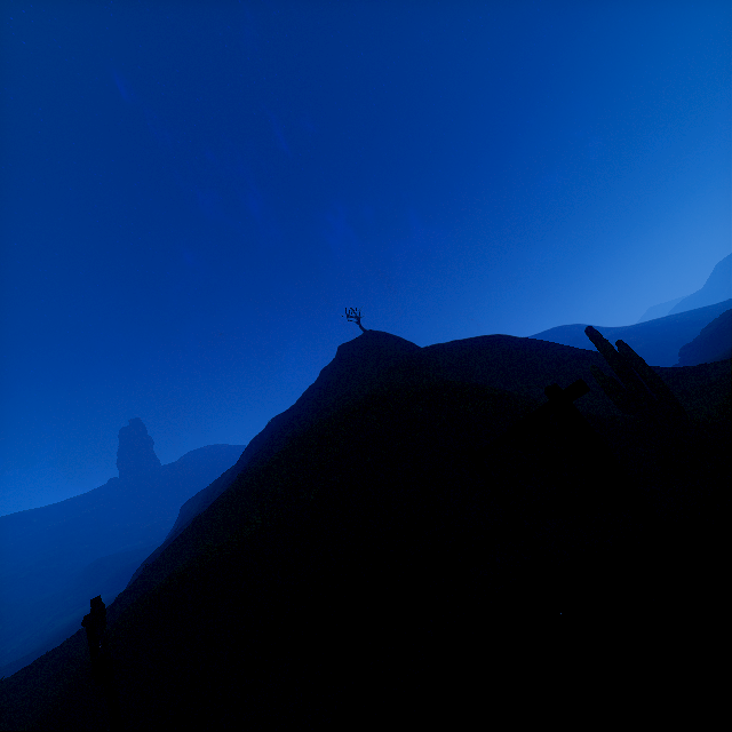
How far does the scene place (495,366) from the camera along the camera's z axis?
2989 centimetres

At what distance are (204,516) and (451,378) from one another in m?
17.5

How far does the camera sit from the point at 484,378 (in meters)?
27.3

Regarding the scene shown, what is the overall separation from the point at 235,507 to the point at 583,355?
88.9 feet

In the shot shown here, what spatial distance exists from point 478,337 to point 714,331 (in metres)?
59.3

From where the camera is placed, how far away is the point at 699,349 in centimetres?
6525

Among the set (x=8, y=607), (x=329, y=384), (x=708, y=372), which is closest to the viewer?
(x=708, y=372)

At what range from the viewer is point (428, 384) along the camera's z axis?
15.1 m

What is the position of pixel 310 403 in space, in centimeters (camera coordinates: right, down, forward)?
(-610, 408, 4022)

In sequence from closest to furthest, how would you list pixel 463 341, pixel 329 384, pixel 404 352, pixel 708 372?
pixel 708 372
pixel 463 341
pixel 404 352
pixel 329 384

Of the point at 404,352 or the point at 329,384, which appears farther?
the point at 329,384

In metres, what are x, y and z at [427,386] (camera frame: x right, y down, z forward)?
(2.52, 0.82, 15.08)

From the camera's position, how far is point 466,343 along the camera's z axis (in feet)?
106

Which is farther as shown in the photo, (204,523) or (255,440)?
(255,440)

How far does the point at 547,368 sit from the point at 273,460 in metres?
22.0

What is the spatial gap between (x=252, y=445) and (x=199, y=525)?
29716mm

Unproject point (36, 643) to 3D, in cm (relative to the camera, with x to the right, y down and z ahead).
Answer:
(-5838, 4907, 6475)

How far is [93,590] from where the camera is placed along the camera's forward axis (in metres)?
79.5

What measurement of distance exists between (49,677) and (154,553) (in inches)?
1043

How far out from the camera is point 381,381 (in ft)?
78.9

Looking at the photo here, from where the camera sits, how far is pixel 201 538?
20.0 metres

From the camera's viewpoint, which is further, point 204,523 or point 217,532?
point 204,523

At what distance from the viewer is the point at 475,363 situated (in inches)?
1160
